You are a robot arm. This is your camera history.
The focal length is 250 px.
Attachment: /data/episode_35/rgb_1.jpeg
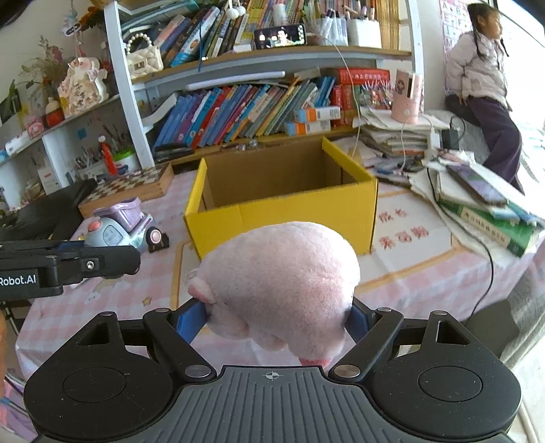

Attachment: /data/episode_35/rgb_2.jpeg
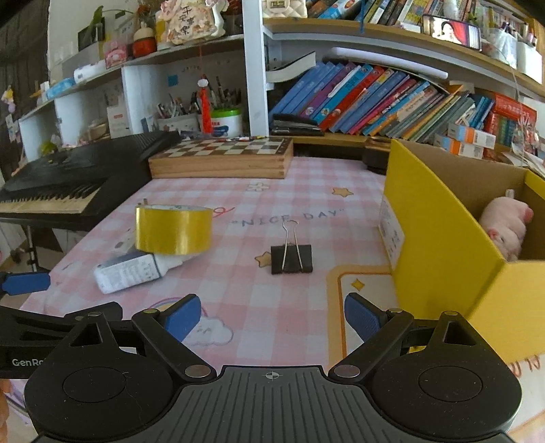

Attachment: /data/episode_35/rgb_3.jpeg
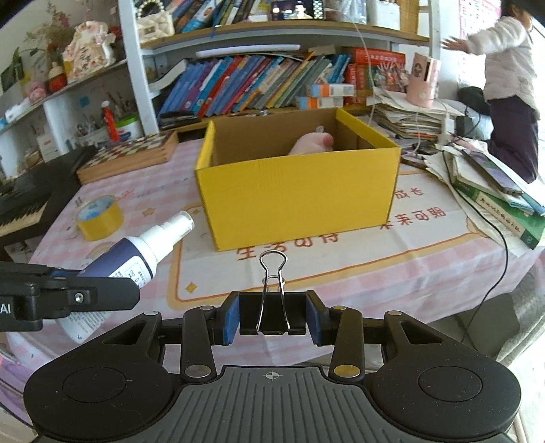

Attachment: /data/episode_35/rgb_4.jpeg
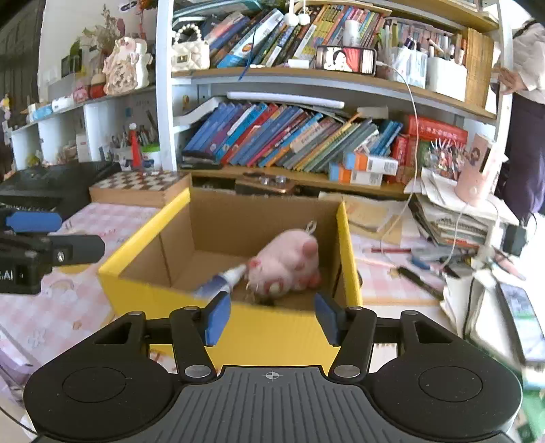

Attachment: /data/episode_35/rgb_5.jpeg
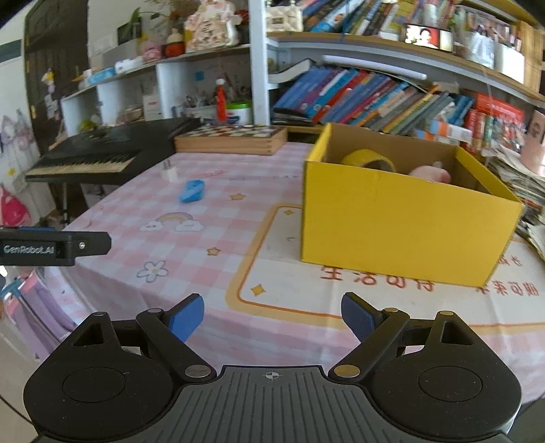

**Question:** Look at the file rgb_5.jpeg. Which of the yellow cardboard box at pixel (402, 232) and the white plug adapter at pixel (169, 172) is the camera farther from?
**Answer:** The white plug adapter

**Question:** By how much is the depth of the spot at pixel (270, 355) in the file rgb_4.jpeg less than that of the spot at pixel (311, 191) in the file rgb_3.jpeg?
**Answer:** 7.5 cm

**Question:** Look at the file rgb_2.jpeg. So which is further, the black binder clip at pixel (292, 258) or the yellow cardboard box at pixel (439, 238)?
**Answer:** The black binder clip

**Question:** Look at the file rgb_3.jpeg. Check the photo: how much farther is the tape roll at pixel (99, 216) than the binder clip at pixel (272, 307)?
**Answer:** About 22.2 cm

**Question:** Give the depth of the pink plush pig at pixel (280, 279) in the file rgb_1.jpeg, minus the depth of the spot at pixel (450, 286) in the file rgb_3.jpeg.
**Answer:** -18.8 cm

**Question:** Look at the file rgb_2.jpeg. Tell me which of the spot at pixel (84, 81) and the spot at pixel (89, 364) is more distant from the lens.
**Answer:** The spot at pixel (84, 81)

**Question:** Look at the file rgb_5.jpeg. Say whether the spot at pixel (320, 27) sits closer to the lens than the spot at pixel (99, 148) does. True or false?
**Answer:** True

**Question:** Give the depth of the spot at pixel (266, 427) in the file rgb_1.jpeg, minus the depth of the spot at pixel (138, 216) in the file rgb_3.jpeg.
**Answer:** -37.1 cm

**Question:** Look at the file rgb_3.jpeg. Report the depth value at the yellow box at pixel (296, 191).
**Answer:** About 28.2 cm

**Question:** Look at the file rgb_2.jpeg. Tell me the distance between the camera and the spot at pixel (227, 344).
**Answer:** About 18.6 cm

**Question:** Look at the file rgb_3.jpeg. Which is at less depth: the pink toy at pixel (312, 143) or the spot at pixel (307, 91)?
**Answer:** The pink toy at pixel (312, 143)

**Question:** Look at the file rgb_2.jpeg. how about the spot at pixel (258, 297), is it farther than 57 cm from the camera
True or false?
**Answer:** False

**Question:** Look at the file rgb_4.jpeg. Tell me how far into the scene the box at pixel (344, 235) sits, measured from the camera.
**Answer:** About 28.3 cm

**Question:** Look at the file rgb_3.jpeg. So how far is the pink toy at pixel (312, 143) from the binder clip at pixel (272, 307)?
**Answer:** About 34.3 cm

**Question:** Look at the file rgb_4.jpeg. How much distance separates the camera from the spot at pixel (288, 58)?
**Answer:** About 56.0 cm

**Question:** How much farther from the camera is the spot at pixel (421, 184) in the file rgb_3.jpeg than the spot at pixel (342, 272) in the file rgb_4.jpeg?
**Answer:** 16.8 cm

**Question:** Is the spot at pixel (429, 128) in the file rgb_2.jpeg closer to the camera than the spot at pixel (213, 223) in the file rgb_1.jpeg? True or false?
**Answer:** False

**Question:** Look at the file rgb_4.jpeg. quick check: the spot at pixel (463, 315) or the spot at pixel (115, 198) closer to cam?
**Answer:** The spot at pixel (463, 315)

